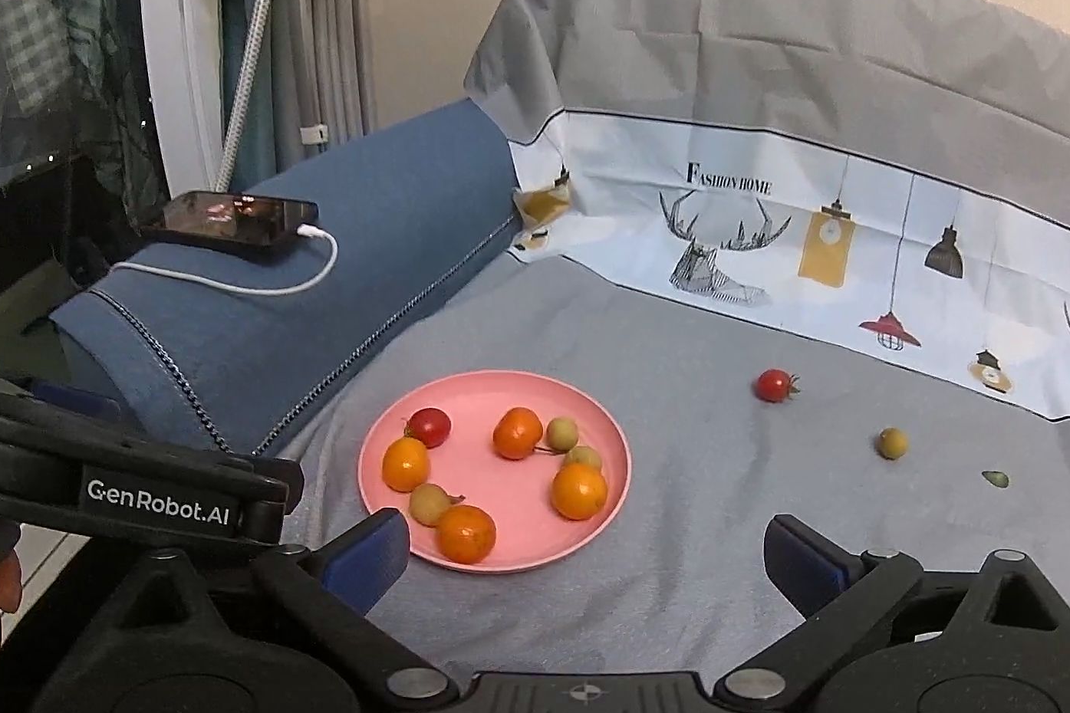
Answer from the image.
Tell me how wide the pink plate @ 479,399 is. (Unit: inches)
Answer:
Just about 7.8 in.
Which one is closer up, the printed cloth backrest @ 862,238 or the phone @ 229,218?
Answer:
The phone, I think.
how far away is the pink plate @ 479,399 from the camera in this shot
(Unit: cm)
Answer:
The depth is 47.9 cm.
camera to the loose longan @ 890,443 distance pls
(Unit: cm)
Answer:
Estimated at 45.8 cm.
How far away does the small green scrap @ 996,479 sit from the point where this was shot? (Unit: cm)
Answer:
Depth: 43.9 cm.
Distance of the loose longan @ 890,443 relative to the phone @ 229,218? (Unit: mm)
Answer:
Close to 592 mm.
